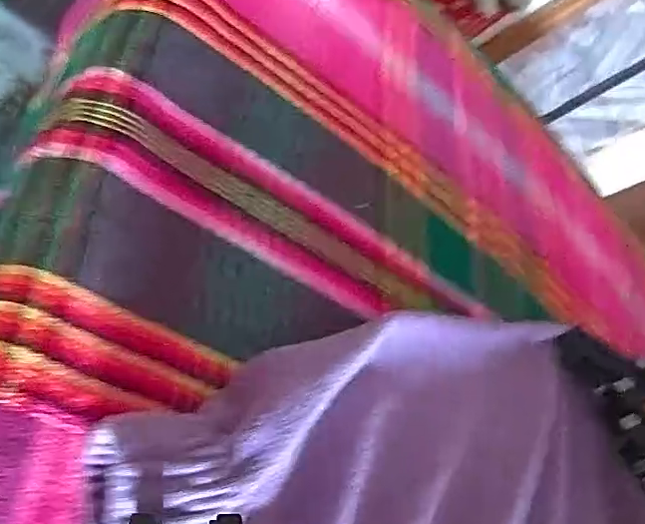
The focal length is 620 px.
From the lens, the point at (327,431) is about 17.6 cm away.
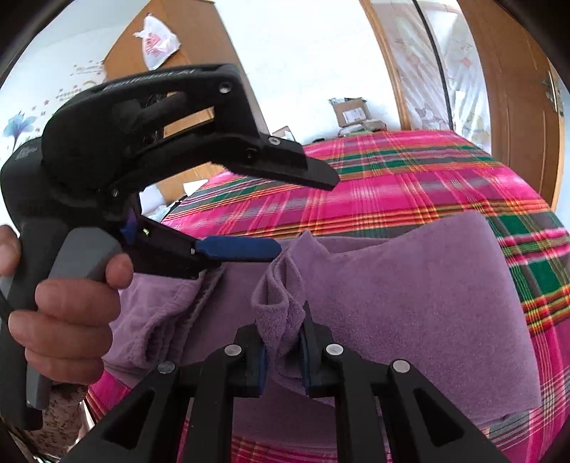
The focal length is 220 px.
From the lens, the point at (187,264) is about 13.3 cm away.
